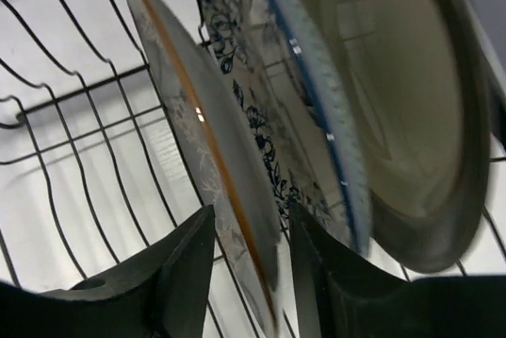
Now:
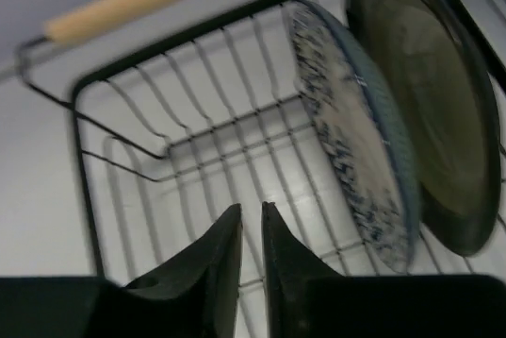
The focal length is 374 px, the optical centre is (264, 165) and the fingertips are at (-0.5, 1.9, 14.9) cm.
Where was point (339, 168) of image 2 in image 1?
[255, 141]
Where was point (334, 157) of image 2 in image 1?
[248, 128]
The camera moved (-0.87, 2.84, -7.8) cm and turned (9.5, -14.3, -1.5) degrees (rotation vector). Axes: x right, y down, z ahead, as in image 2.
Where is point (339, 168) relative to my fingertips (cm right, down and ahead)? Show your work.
Match in image 1: (255, 141)
Lens distortion: small
With the camera's turn undone = (255, 141) rotated by (-9.5, 14.3, 1.5) degrees = (350, 205)
Disparity in y = 205 − 168 = 37 px
Pixels from centre = 205 − 165 = 40 px
Depth = (focal length × move down − pixels from centre × move ahead) / disparity = (374 × 2.84 − 40 × (-7.8)) / 37 = (1062.16 − (-312)) / 37 = 1374.16 / 37 = 37.1 cm
Right of the camera = (x − centre x) × depth / focal length = (339 − 264) × 37.1 / 374 = 7.4 cm
Down from the camera = (y − centre y) × depth / focal length = (168 − 165) × 37.1 / 374 = 0.3 cm
Offset = (right, down, depth) − fingertips = (7.4, 0.3, 37.1) − (-0.5, 1.9, 14.9) = (7.9, -1.6, 22.2) cm
Is that point where the fingertips would close? no
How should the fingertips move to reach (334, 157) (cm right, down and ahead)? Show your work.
Match in image 1: (248, 128)
Lens distortion: small
With the camera's turn undone = (248, 128) rotated by (-9.5, 14.3, 1.5) degrees = (343, 191)
Disparity in y = 191 − 157 = 34 px
Pixels from centre = 191 − 165 = 26 px
Depth = (focal length × move down − pixels from centre × move ahead) / disparity = (374 × 2.84 − 26 × (-7.8)) / 34 = (1062.16 − (-202.8)) / 34 = 1264.96 / 34 = 37.2 cm
Right of the camera = (x − centre x) × depth / focal length = (334 − 264) × 37.2 / 374 = 7.0 cm
Down from the camera = (y − centre y) × depth / focal length = (157 − 165) × 37.2 / 374 = -0.8 cm
Offset = (right, down, depth) − fingertips = (7.0, -0.8, 37.2) − (-0.5, 1.9, 14.9) = (7.5, -2.7, 22.3) cm
Is that point where the fingertips would close? no
